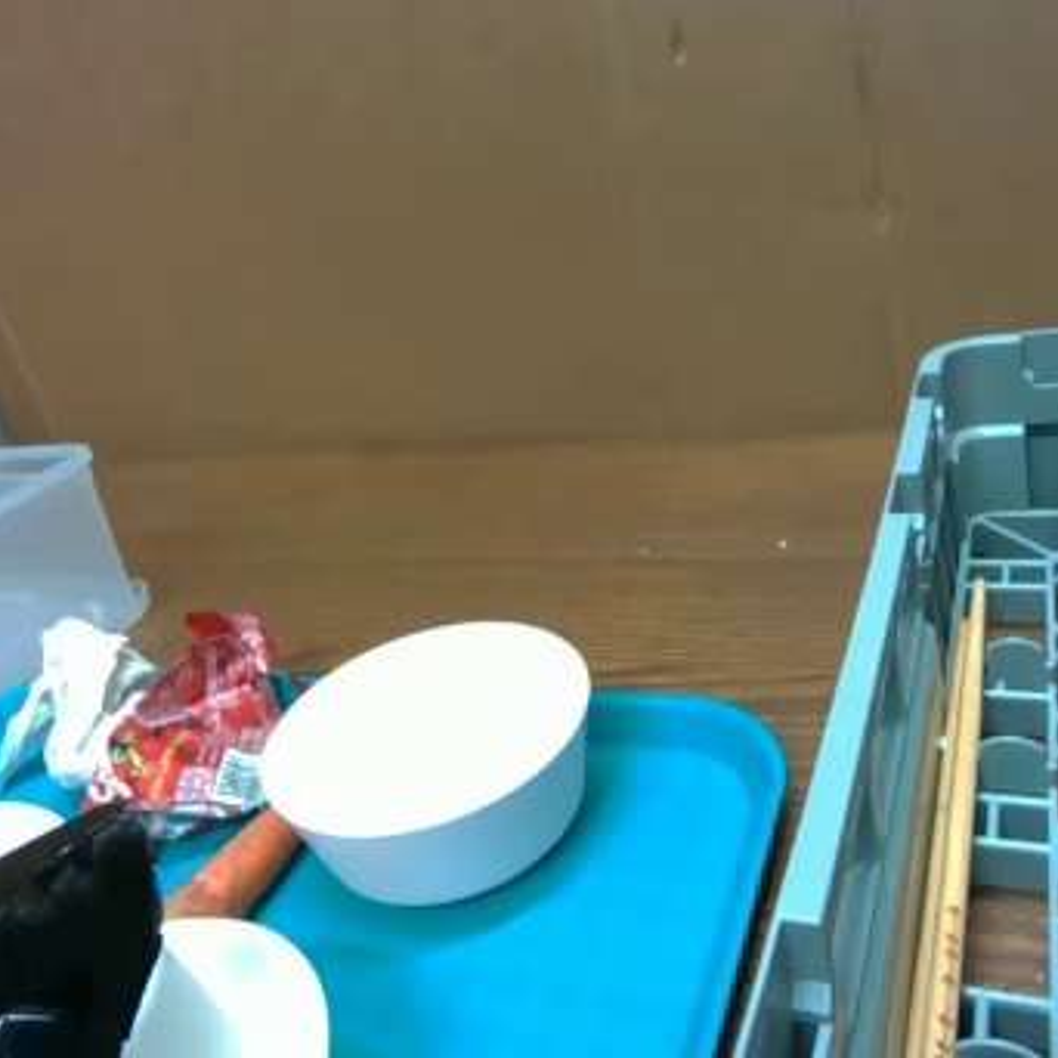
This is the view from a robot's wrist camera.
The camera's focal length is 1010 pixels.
(1) How much distance separates the camera from the crinkled red wrapper?
Solution: 41.7cm
(2) Not the length, the width: how wide is the white bowl at pixel (422, 762)?
Solution: 10.5cm
(3) What's the distance between the crinkled red wrapper at pixel (187, 747) and the white bowl at pixel (422, 762)?
Solution: 10.7cm
(4) So how far away from us is the white bowl at pixel (422, 762) in this picture?
Solution: 39.2cm
